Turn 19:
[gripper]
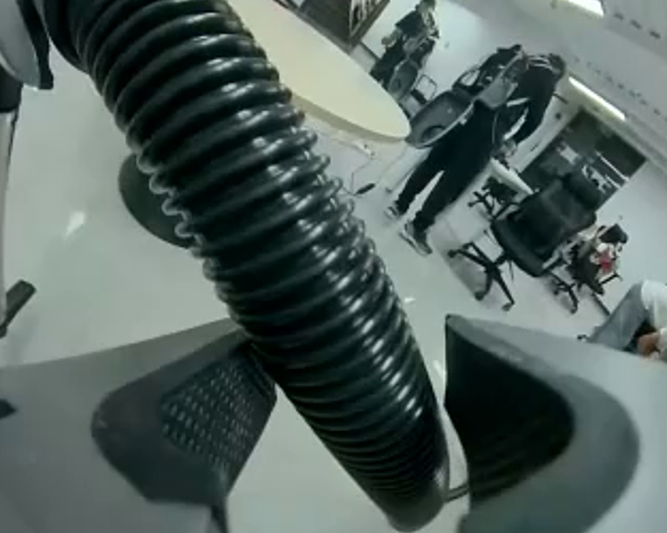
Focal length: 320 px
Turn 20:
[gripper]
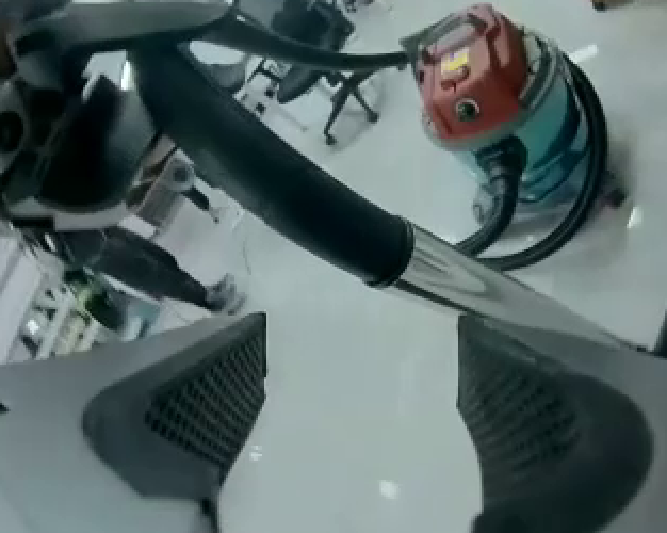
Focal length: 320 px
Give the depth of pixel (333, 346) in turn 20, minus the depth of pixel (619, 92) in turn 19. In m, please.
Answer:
-2.38 m
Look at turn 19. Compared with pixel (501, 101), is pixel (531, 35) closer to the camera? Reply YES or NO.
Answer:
NO
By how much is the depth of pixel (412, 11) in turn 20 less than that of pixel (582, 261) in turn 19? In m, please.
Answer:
1.82 m
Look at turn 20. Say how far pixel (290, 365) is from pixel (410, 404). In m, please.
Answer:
about 0.59 m
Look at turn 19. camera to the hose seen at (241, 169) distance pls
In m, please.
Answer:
about 0.07 m
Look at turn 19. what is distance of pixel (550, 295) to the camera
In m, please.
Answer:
about 3.60 m
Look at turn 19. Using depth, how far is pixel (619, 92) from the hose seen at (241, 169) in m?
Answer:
about 6.30 m
